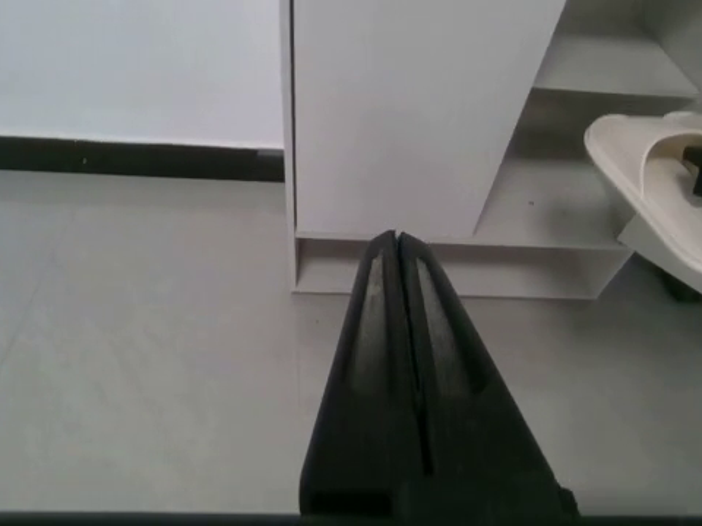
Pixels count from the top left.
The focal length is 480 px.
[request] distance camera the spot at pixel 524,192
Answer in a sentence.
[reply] The spot at pixel 524,192 has a depth from the camera of 79.8 cm.
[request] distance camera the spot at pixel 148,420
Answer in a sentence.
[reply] The spot at pixel 148,420 has a depth from the camera of 64.8 cm.
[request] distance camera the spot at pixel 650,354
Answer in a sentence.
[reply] The spot at pixel 650,354 has a depth from the camera of 80.0 cm.
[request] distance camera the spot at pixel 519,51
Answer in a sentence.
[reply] The spot at pixel 519,51 has a depth from the camera of 49.5 cm.
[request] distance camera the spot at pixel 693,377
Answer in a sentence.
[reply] The spot at pixel 693,377 has a depth from the camera of 78.1 cm.
